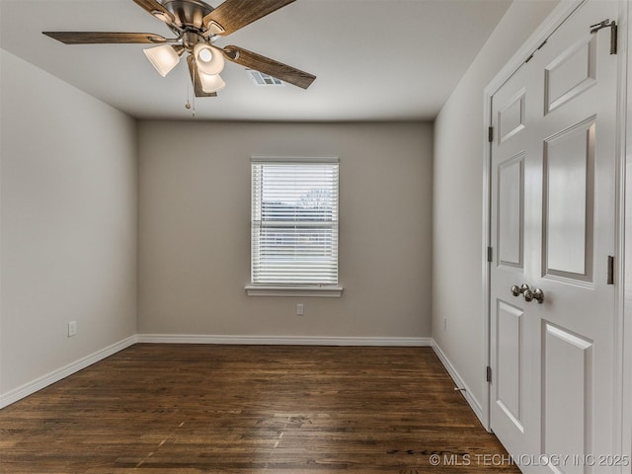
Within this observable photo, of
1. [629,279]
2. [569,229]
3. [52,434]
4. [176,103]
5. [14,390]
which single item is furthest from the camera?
[176,103]

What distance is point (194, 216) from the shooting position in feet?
12.8

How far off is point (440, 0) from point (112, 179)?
131 inches

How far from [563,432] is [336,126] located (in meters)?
3.32

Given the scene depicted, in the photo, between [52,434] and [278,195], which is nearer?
[52,434]

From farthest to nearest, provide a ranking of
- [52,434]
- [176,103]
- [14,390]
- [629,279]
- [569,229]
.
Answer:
1. [176,103]
2. [14,390]
3. [52,434]
4. [569,229]
5. [629,279]

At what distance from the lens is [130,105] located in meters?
3.43

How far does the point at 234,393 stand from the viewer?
265cm

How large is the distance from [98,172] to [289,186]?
75.9 inches

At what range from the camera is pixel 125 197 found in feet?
12.2

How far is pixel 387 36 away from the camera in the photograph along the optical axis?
2.19 metres

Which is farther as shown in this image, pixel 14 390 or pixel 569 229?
pixel 14 390

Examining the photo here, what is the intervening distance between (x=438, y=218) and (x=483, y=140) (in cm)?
140

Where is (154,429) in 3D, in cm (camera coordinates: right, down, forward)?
(-104, 124, 216)

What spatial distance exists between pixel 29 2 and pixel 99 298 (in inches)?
97.7

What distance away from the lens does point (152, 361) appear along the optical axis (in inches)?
131

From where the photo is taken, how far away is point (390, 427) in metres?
2.17

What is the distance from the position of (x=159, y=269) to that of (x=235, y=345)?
125 centimetres

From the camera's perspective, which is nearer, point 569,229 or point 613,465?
point 613,465

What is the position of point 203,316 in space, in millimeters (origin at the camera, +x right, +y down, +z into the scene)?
(-1302, 924, 3898)

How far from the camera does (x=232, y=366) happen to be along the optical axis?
3197mm

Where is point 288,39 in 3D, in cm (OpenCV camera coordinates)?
(-18, -131, 223)

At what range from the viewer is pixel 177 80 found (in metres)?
2.81
